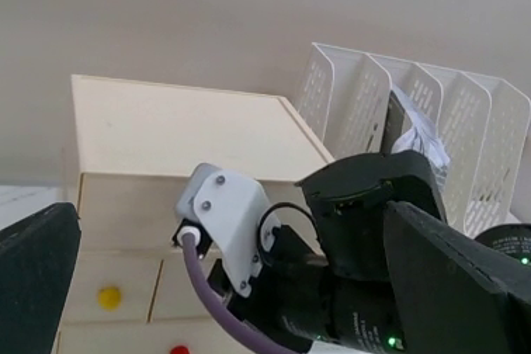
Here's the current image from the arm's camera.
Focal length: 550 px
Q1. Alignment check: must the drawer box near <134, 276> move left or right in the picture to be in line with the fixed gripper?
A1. right

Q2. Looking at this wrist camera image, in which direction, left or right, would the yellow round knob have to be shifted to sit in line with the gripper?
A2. right

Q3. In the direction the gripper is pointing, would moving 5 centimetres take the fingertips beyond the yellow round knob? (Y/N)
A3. N

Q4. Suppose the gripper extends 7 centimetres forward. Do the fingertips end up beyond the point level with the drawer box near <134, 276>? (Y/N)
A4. N

